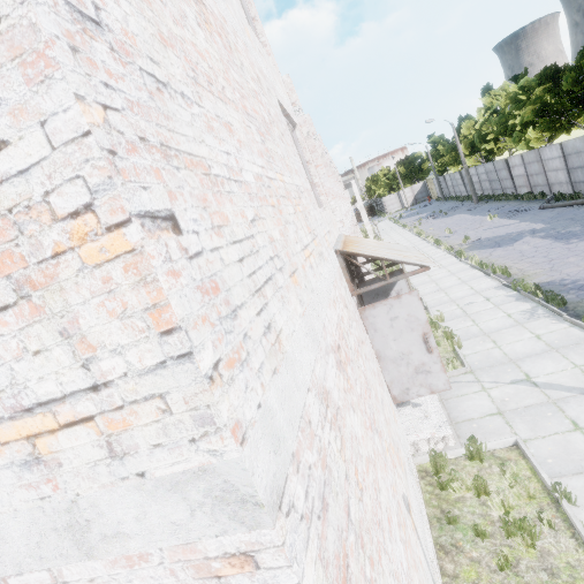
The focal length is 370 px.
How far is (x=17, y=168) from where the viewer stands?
1.16 meters

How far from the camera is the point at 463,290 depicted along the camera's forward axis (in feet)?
53.3

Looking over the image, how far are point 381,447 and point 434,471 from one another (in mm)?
3588

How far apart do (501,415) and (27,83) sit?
366 inches

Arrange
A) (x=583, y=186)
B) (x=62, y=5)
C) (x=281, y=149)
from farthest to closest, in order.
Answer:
(x=583, y=186) > (x=281, y=149) > (x=62, y=5)

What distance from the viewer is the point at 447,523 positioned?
604cm

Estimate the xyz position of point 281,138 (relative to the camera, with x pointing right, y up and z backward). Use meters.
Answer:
(-0.16, 2.20, -5.29)

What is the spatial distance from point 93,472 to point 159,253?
0.91 m

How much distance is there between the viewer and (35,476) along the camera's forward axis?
147cm

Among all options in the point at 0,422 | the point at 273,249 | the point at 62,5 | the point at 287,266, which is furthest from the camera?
the point at 287,266

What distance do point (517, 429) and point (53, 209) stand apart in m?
8.73

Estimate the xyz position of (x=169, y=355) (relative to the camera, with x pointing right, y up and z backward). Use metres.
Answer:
(-0.41, -0.21, -1.23)

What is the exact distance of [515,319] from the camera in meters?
11.9

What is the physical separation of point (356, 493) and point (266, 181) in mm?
2568

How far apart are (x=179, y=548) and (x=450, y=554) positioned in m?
5.80

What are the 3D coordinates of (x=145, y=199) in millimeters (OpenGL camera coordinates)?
(-506, 318, -1255)

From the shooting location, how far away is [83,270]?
1208 mm

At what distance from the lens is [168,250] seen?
4.22 ft

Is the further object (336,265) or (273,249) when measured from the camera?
(336,265)

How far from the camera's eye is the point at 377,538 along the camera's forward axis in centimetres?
267

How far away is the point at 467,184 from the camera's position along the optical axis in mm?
47871

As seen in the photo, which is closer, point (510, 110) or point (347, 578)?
point (347, 578)

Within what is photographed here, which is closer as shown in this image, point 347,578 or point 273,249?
point 347,578
